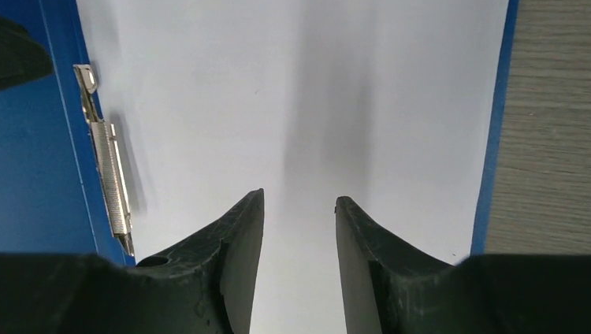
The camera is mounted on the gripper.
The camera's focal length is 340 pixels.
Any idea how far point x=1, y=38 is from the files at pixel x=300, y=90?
0.127 meters or so.

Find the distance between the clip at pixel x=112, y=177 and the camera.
Maybe 0.221 meters.

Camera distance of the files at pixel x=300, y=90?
It's roughly 0.177 meters from the lens.

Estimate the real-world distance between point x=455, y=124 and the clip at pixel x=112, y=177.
I'd say 0.206 meters.

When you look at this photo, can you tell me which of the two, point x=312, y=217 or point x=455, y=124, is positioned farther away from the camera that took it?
Point x=312, y=217 is the farther one.

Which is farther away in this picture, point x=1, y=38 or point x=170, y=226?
Point x=170, y=226 is deeper.

